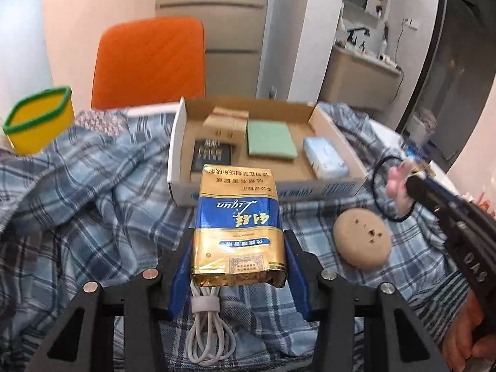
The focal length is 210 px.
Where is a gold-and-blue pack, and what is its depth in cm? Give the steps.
Position in the image: (238, 234)
Endpoints: (196, 225), (281, 226)
Apparent size = sqrt((281 - 196)**2 + (226 - 225)**2) = 85 px
True size ~ 4.7 cm
Depth = focal length * true size / apparent size = 210 * 4.7 / 85 = 11.6 cm
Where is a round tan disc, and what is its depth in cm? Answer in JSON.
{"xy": [360, 233], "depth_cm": 20.2}
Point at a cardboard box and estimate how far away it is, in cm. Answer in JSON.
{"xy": [297, 184], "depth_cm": 22.1}
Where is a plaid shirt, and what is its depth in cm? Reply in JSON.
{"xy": [83, 210], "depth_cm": 18.0}
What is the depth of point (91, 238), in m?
0.169
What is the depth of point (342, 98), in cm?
131.2
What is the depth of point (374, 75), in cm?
118.6
